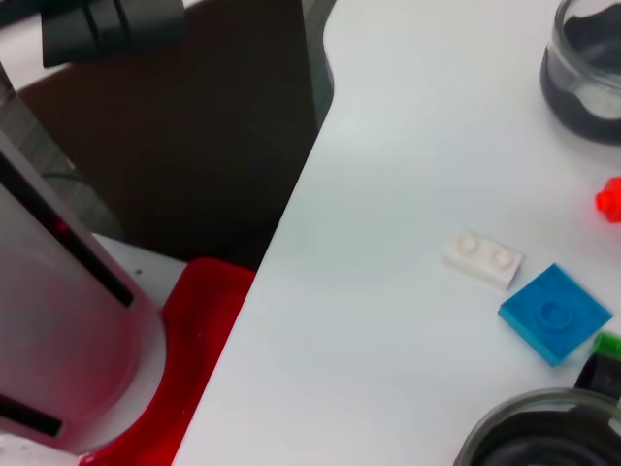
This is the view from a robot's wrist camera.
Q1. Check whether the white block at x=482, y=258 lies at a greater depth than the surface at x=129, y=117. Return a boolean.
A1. false

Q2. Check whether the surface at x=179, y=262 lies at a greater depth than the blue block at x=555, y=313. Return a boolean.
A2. true

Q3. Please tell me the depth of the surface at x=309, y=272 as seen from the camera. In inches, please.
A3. 11.1 in, roughly.

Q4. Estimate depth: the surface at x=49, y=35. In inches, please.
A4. I'd say 28.8 in.

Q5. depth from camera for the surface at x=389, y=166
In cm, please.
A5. Depth: 30.7 cm.

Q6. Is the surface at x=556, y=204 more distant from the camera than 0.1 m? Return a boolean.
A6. true

